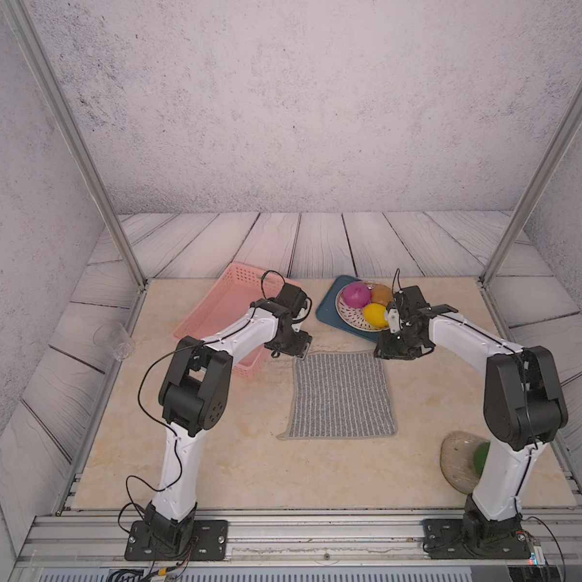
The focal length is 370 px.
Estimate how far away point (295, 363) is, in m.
1.018
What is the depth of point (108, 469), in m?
0.853
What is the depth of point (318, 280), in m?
1.249
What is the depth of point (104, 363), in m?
1.065
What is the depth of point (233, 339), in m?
0.618
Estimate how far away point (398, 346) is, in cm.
85.3
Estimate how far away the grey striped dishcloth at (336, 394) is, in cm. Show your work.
Opposite edges: (334, 351), (337, 438)
Real size: about 23.8 cm
Size in pixels = sqrt((337 - 334)^2 + (438 - 351)^2) = 87 px
Distance = focal length * real size / size in pixels = 370 * 23.8 / 87 = 101.2 cm
